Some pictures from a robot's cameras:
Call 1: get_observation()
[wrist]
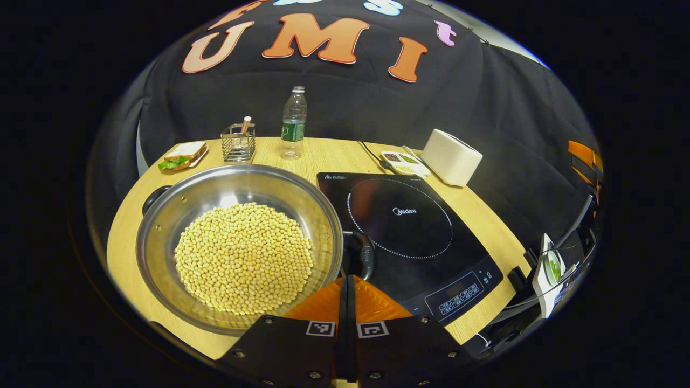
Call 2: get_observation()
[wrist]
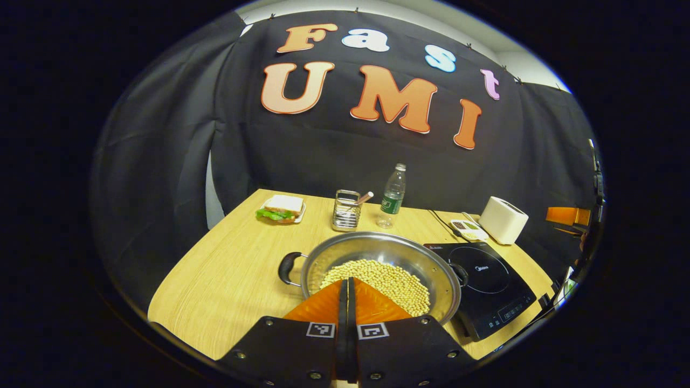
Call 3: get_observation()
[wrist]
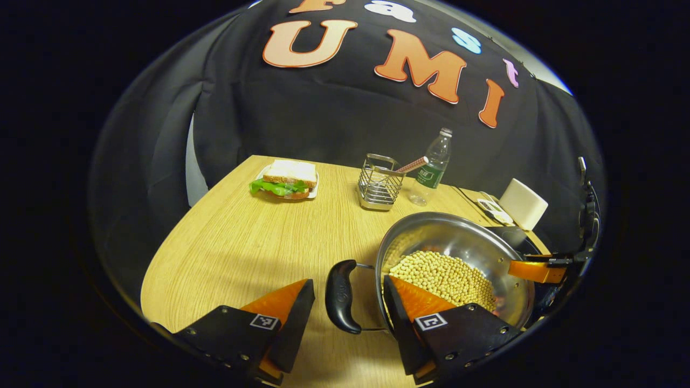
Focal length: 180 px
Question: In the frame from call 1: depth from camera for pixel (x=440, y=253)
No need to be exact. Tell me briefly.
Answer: Looks like 21 cm.

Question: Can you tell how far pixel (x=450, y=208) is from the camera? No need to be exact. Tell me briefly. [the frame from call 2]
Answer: Around 84 cm.

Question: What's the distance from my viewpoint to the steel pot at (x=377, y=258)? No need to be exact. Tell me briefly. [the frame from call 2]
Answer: That's 32 cm.

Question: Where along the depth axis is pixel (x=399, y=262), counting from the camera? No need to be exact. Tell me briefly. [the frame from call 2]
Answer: Approximately 31 cm.

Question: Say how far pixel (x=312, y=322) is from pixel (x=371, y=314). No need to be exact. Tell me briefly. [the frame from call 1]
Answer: Approximately 3 cm.

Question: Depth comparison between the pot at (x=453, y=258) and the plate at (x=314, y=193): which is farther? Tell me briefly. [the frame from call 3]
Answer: the plate

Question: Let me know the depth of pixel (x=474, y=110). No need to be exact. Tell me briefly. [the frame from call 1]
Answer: Close to 62 cm.

